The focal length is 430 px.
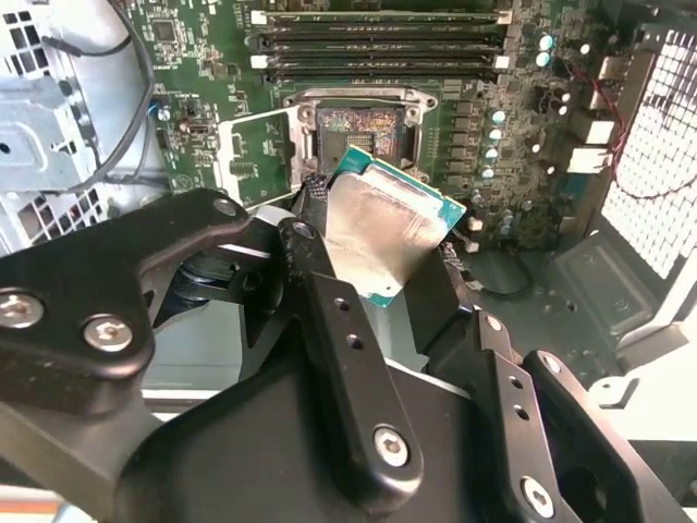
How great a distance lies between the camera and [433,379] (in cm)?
9.1

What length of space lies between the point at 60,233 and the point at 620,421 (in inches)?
14.67

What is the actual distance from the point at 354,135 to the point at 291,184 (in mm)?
60

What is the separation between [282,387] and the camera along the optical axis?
0.070 metres

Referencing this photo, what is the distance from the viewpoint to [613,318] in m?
0.240

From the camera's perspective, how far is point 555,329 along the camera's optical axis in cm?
28.3

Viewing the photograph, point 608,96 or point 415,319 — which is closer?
point 415,319

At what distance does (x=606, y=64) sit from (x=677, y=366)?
0.580ft

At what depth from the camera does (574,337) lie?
26.8 cm

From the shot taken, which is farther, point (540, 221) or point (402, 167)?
point (540, 221)

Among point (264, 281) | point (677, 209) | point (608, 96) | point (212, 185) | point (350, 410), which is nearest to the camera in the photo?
point (350, 410)

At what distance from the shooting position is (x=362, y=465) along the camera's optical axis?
0.187ft

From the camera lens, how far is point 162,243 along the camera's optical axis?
0.269ft

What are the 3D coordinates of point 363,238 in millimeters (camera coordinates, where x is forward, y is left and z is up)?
(148, -6, 7)

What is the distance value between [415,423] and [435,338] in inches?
2.13

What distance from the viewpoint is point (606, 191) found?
0.284 meters

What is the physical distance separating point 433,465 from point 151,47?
29.5 centimetres

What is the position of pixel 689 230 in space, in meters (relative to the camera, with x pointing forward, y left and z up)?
(0.214, -0.172, 0.015)

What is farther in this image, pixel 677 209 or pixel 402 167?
pixel 402 167

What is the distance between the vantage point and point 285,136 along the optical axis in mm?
303

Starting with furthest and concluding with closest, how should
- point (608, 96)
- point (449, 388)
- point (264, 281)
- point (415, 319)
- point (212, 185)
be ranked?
1. point (212, 185)
2. point (608, 96)
3. point (415, 319)
4. point (264, 281)
5. point (449, 388)

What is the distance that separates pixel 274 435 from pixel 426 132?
0.270 meters

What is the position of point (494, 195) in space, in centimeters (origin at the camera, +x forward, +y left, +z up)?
(32.6, -11.2, 4.8)
